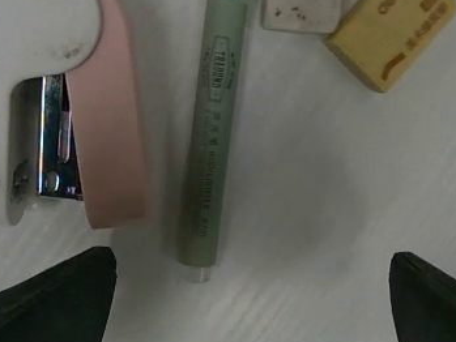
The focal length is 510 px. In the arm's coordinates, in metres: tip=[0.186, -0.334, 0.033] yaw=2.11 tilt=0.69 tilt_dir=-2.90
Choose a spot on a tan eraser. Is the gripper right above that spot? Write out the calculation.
Tan eraser: at (408, 5)
Spot straight below the gripper: (241, 247)
Offset right in the picture ≈ 0.044 m
Offset up in the picture ≈ 0.072 m
Picture right, in the arm's axes = (cos(yaw), sin(yaw)) = (cos(2.11), sin(2.11)) = (-0.513, 0.858)
Picture up, in the arm's axes = (-sin(yaw), cos(yaw)) = (-0.858, -0.513)
Move = offset right × picture right + offset up × picture up = 0.044 × (-0.513, 0.858) + 0.072 × (-0.858, -0.513) = (-0.084, 0.001) m
Goal = tip + move = (0.186, -0.334) + (-0.084, 0.001) = (0.102, -0.333) m
Length of the move = √((-0.084)² + 0.001²) = 0.084 m
Lined up (within 0.02 m)? 0.084 ≥ 0.02, so no
